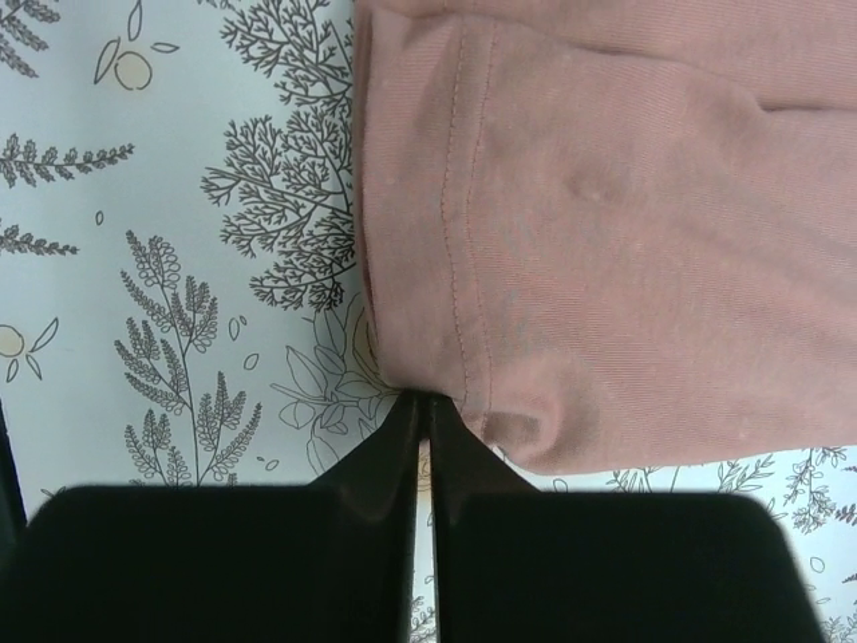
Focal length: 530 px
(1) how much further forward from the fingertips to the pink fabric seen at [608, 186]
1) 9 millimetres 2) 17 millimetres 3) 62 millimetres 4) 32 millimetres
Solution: 4
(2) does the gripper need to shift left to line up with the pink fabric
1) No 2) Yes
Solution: 1
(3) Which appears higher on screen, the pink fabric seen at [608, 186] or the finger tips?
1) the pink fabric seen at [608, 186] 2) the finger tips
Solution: 1
